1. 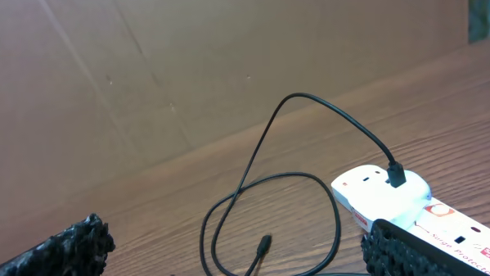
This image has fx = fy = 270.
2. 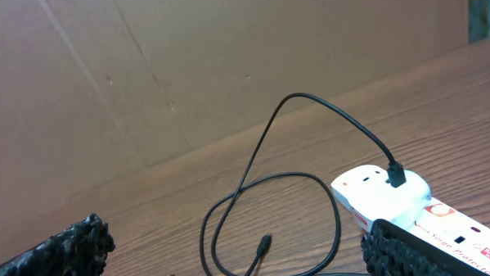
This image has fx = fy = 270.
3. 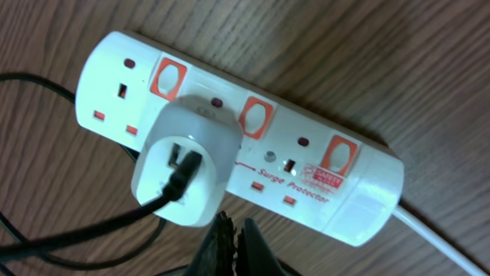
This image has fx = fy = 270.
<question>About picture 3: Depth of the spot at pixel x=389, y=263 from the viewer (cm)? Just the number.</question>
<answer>21.0</answer>
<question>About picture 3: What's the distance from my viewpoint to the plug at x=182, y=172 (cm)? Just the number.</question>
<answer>11.4</answer>
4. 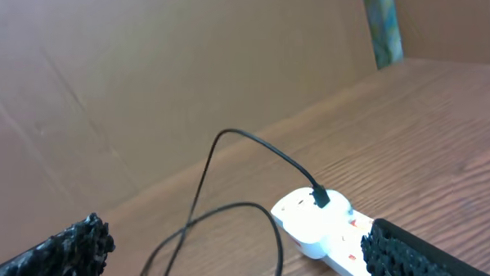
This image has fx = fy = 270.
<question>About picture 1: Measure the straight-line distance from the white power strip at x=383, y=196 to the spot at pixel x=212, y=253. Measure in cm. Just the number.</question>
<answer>21.4</answer>
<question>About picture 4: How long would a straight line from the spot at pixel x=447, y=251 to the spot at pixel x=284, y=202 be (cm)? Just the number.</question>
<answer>17.0</answer>
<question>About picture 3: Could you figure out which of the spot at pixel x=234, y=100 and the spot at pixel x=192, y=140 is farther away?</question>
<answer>spot at pixel x=234, y=100</answer>
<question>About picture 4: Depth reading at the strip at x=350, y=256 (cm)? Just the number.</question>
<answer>24.9</answer>
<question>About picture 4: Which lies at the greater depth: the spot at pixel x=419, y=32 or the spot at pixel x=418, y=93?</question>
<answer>spot at pixel x=419, y=32</answer>
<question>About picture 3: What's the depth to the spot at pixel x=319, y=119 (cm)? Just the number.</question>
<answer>15.8</answer>
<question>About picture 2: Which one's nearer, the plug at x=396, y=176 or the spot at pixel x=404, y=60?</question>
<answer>plug at x=396, y=176</answer>
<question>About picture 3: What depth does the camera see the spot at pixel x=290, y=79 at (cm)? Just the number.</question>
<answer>16.5</answer>
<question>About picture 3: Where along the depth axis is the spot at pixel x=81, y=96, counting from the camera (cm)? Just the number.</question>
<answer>15.7</answer>
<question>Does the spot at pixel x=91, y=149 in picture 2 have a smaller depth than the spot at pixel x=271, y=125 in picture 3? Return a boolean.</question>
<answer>false</answer>
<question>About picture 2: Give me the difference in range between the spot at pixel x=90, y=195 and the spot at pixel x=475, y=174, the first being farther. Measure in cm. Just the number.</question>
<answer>36.6</answer>
